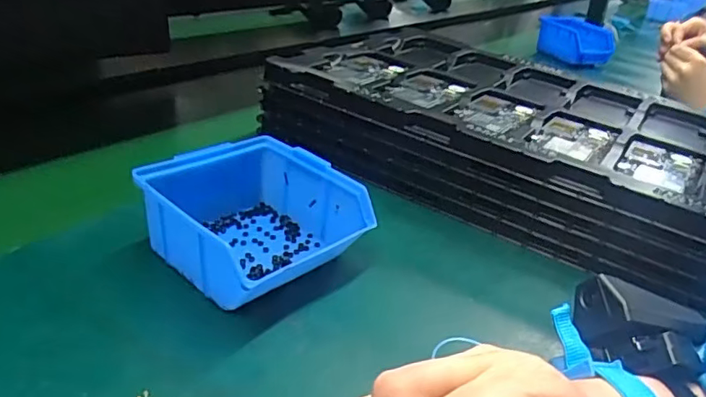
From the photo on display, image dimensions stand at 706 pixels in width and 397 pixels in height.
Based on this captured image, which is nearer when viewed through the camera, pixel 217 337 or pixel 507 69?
pixel 217 337

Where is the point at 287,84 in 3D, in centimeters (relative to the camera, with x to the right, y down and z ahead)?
(-6.6, -11.8, 57.1)

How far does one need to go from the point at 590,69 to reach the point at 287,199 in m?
0.843

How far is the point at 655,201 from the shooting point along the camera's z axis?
0.409 meters

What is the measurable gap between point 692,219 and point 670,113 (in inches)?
11.67

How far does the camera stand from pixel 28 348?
332mm

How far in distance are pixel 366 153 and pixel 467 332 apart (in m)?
0.226

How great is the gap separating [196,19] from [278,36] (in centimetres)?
16.5

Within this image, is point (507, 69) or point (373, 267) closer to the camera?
point (373, 267)

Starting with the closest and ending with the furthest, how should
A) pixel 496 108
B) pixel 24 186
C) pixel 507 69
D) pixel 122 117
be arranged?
pixel 24 186, pixel 496 108, pixel 507 69, pixel 122 117

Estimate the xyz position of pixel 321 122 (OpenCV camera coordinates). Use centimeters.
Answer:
(-3.0, -7.7, 55.8)

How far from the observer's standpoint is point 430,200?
524 millimetres

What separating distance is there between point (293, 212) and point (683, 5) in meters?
2.234

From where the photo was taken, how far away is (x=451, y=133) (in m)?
0.486

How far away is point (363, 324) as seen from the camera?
1.233 ft

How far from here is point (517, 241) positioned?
479 mm

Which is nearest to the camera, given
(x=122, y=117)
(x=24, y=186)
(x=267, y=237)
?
(x=267, y=237)

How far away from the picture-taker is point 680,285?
0.415 meters

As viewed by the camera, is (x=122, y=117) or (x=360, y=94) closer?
(x=360, y=94)

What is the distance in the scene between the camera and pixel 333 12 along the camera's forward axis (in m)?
1.301

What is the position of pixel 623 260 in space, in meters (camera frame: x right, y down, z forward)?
(0.225, 0.052, 0.434)

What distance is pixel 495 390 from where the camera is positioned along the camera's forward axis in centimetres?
15.8

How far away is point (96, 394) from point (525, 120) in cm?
44.4
